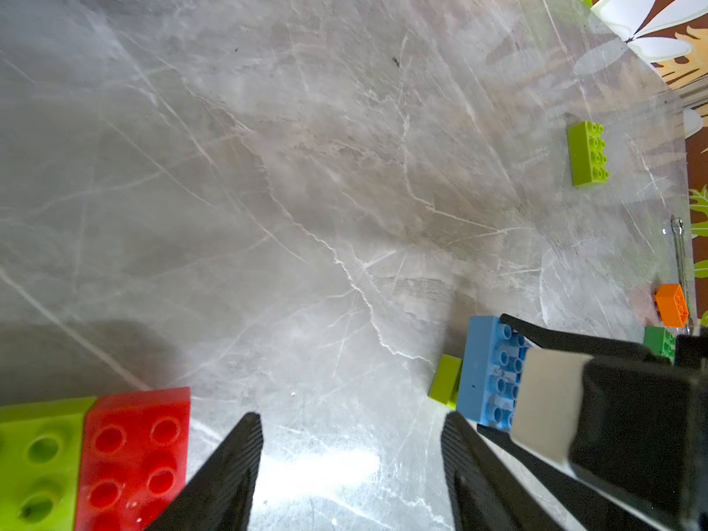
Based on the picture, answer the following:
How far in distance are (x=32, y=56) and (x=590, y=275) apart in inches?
18.73

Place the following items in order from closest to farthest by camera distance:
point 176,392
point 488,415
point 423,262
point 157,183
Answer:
point 176,392 < point 157,183 < point 488,415 < point 423,262

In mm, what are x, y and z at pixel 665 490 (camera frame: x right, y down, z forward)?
(68, 46, 66)

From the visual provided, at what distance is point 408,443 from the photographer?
0.209 m

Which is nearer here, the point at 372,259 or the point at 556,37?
the point at 372,259

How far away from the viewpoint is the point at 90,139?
5.26 inches

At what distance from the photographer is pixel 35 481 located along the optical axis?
9.2 centimetres

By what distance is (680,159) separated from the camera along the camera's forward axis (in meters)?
0.528

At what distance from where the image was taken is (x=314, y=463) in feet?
0.577

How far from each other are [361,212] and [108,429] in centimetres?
15.9

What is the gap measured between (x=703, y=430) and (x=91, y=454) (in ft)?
0.567

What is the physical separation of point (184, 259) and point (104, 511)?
9.4cm

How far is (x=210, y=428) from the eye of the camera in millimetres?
151

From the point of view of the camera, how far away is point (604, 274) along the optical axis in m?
0.363

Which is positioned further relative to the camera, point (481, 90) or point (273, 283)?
point (481, 90)

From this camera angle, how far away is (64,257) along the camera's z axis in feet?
0.418

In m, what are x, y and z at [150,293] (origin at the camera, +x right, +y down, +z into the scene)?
(-0.098, 0.012, 0.142)
